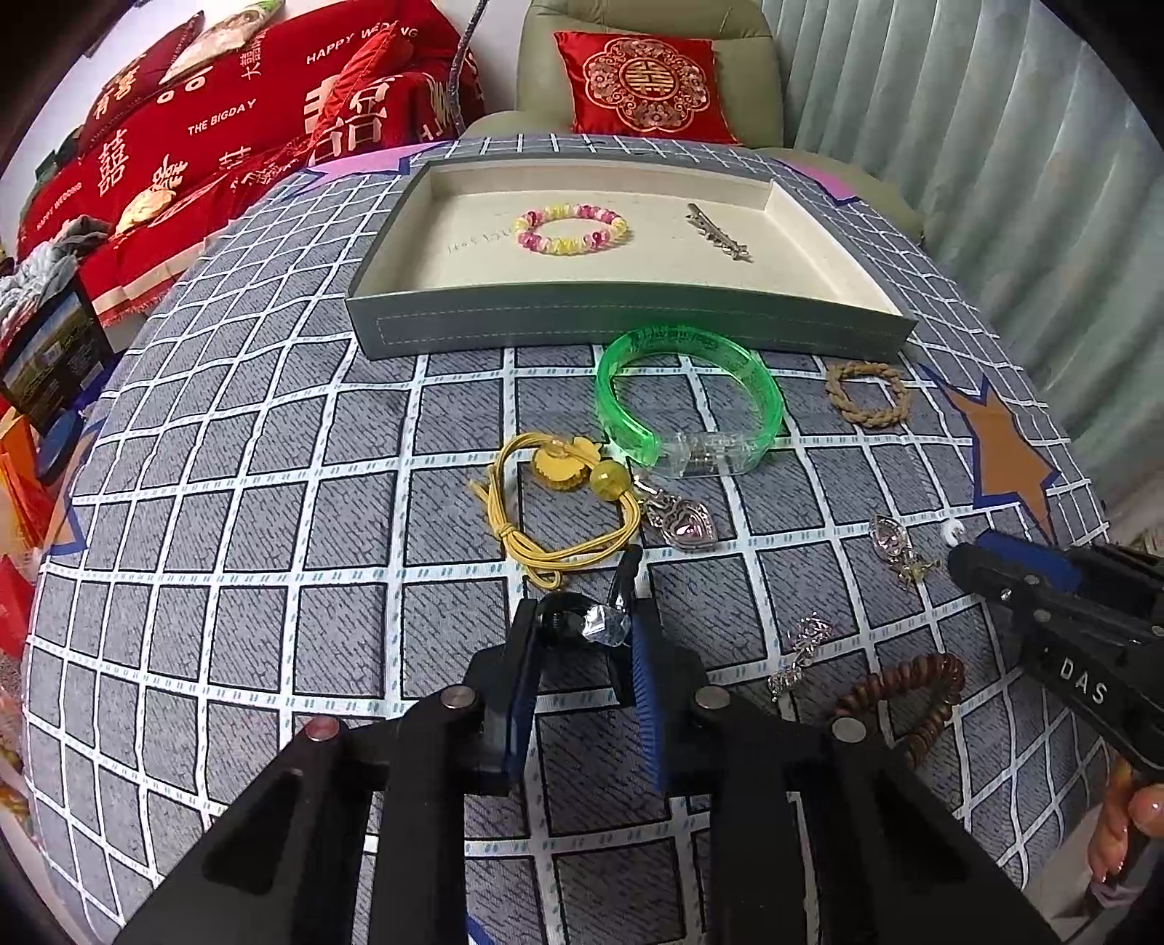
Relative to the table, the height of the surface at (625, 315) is 19 mm.
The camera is 132 mm above the table.
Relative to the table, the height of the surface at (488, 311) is 22 mm.
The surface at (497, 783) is 50 mm above the table.
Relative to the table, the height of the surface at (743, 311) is 24 mm.
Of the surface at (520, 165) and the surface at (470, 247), the surface at (520, 165) is higher.
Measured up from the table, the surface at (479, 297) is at 30 mm.
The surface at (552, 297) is 28 mm above the table.
